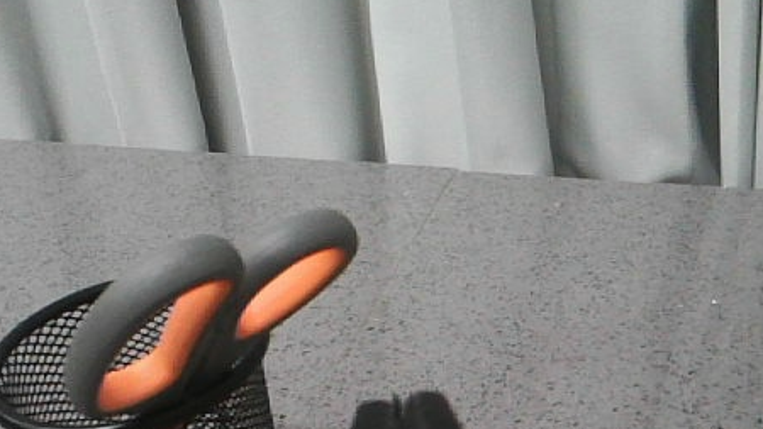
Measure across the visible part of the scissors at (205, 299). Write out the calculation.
True span: about 7.6 cm
Opposite edges: (71, 396), (330, 210)
Apparent span = sqrt((330 - 71)^2 + (396 - 210)^2) = 319 px
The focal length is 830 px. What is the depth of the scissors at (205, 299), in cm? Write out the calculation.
Depth = focal length * true span / apparent span = 830 * 7.6 / 319 = 19.8 cm
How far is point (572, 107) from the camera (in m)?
0.609
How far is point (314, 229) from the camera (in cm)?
20.9
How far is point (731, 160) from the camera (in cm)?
56.2
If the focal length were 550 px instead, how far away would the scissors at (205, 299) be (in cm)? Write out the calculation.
Depth = focal length * true span / apparent span = 550 * 7.6 / 319 = 13.1 cm
